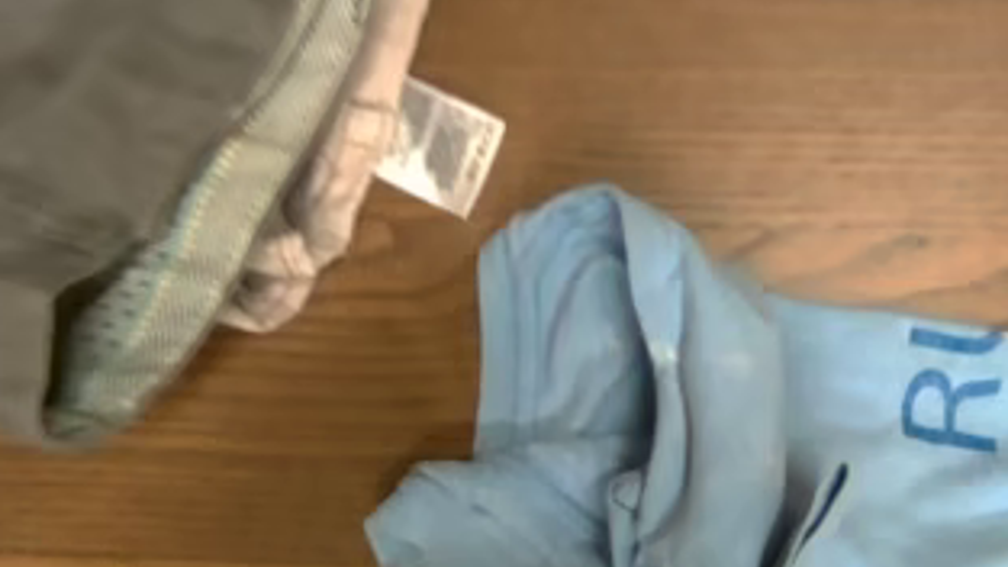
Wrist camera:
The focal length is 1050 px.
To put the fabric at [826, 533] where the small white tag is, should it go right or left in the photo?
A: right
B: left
B: left
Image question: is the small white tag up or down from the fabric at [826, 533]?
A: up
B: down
A: up
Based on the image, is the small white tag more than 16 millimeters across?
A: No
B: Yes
B: Yes
